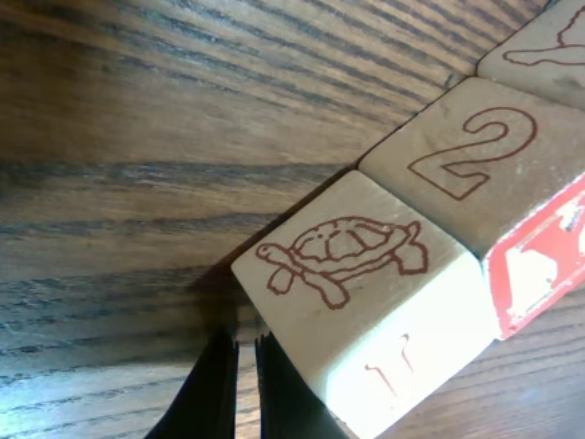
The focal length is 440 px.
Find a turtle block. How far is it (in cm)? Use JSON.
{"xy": [363, 280], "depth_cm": 7.4}
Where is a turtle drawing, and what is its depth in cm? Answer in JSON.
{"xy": [351, 245], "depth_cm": 8.0}
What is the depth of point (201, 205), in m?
0.075
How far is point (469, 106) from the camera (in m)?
0.086
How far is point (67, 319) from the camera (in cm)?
7.6
